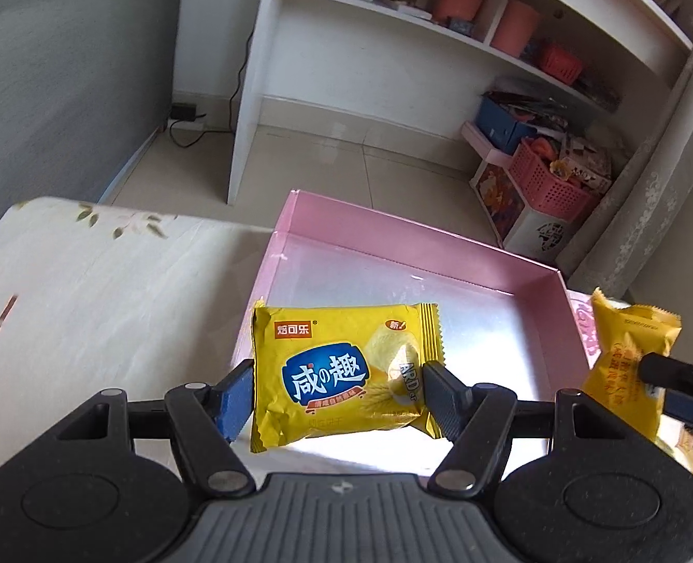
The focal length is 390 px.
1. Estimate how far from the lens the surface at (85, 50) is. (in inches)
About 15.3 inches
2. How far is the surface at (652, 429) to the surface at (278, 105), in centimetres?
About 111.9 centimetres
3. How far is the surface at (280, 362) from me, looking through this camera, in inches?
About 5.7 inches
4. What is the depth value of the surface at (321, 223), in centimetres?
About 30.2 centimetres
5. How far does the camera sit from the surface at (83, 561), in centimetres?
About 3.4 centimetres
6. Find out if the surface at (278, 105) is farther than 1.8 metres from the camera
No
